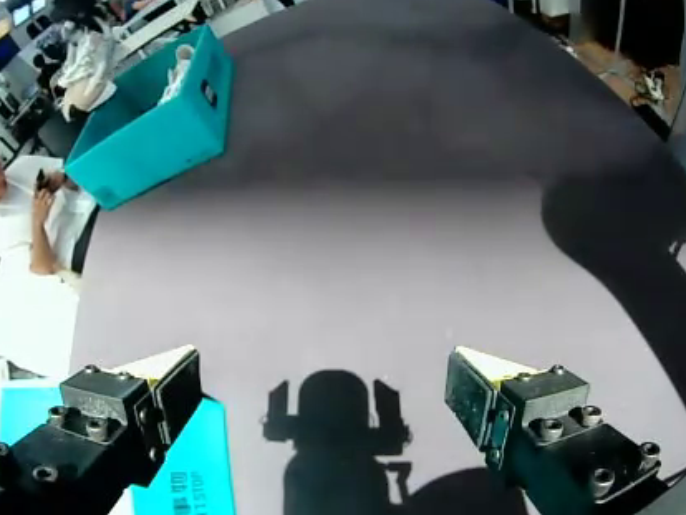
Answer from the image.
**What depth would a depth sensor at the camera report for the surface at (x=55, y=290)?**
Approximately 107.9 cm.

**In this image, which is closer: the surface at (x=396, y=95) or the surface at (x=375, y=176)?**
The surface at (x=375, y=176) is nearer.

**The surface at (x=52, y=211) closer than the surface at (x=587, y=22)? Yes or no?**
yes

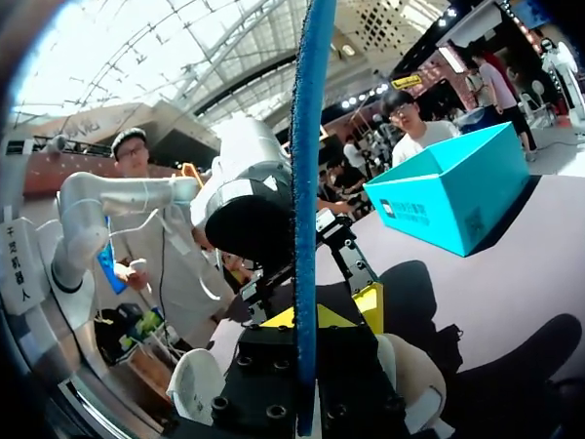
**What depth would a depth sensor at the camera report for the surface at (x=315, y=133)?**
Approximately 5.4 cm.

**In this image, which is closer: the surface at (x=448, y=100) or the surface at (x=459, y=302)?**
The surface at (x=459, y=302) is nearer.

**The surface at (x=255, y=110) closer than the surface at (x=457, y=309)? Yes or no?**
no

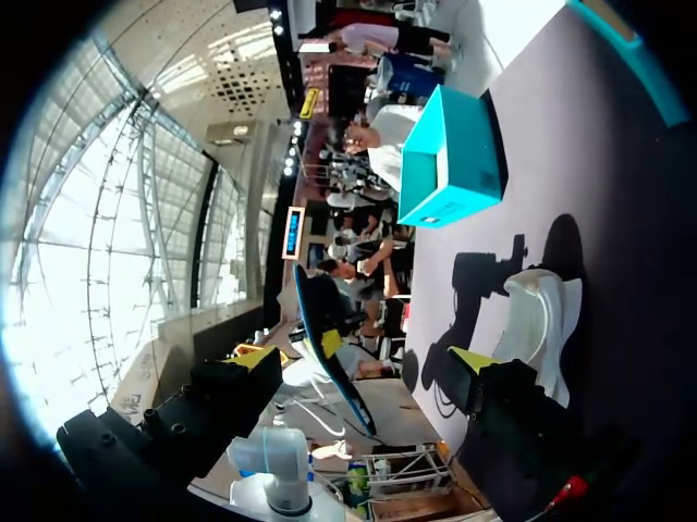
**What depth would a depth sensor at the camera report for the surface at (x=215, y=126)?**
Approximately 427.3 cm.

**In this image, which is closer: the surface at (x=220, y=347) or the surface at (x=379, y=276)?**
The surface at (x=379, y=276) is nearer.

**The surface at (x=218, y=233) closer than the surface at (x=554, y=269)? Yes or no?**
no

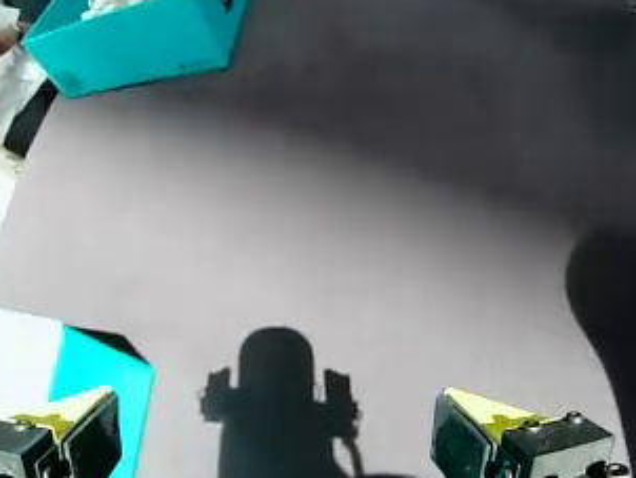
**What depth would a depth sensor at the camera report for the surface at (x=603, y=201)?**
Approximately 39.2 cm.

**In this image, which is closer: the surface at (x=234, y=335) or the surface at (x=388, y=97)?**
The surface at (x=234, y=335) is nearer.

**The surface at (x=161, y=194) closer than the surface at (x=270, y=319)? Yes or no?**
no

